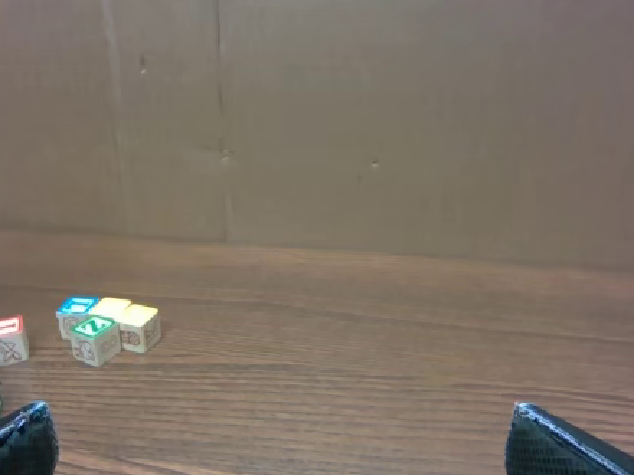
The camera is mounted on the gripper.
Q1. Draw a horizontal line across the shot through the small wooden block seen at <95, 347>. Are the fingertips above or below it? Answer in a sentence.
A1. In the shot, the fingertips are below the small wooden block seen at <95, 347>.

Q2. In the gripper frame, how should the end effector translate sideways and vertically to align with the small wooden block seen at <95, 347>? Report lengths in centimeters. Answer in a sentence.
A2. Move the gripper 15.8 cm left and 16.5 cm down.

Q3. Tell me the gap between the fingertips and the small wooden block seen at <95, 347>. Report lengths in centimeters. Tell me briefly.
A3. Estimated at 34.4 cm.

